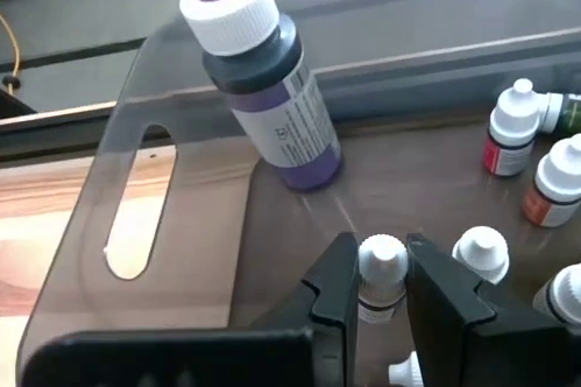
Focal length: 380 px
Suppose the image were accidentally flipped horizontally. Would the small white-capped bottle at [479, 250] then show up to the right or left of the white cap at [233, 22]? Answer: left
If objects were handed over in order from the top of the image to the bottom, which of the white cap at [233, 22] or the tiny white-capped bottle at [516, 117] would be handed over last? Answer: the tiny white-capped bottle
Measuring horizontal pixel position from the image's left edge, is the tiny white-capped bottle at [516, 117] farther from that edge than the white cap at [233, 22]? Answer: yes
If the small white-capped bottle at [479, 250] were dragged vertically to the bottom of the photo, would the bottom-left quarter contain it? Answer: no
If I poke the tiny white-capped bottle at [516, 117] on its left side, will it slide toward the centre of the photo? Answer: no
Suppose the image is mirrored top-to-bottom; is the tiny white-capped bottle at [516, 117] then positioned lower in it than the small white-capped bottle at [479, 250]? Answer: yes
